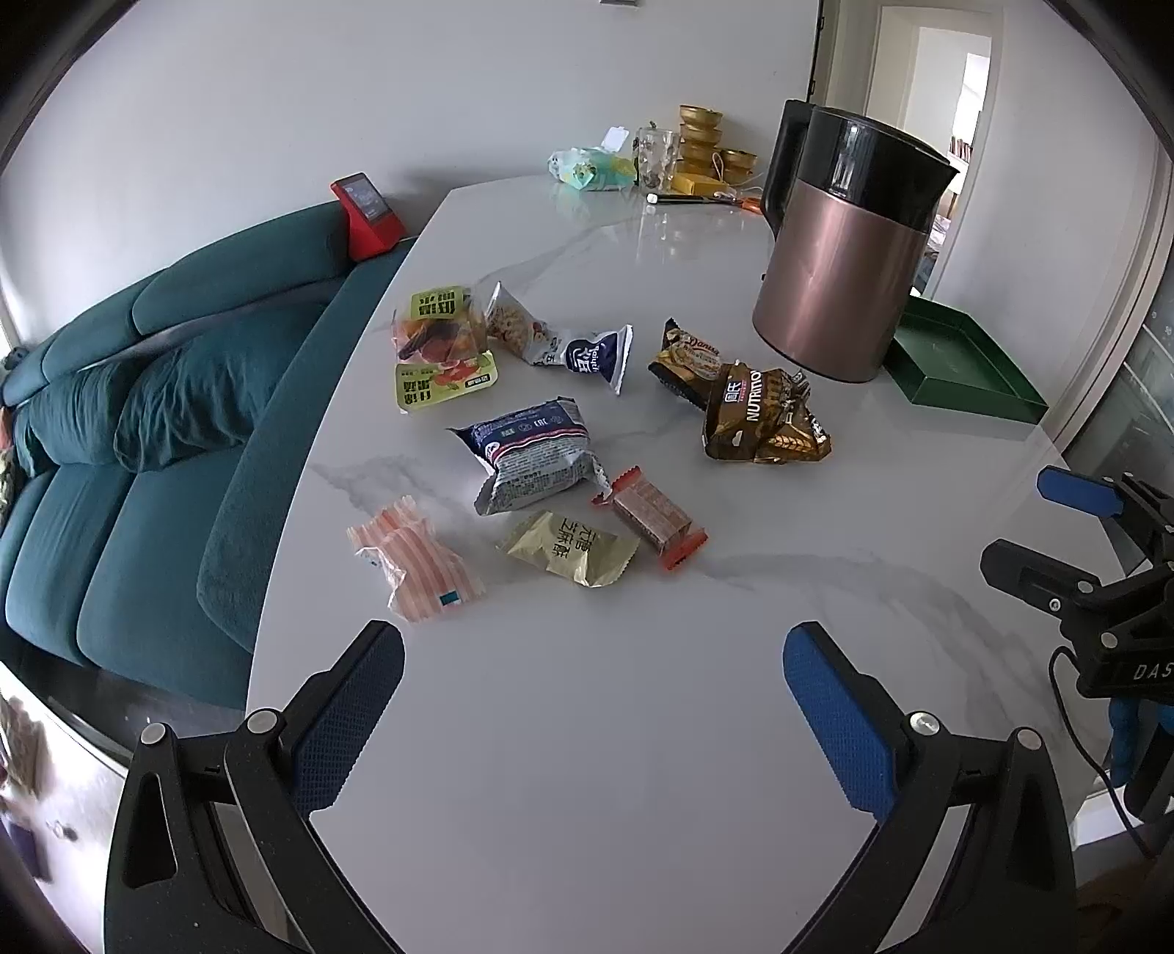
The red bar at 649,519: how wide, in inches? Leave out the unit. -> 1.0
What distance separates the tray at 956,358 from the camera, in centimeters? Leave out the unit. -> 43.4
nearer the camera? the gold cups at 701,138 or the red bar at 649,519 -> red bar
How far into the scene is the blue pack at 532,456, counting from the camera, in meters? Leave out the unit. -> 0.233
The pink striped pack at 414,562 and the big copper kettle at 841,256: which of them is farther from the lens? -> big copper kettle
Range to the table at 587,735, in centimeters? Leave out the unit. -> 18.2
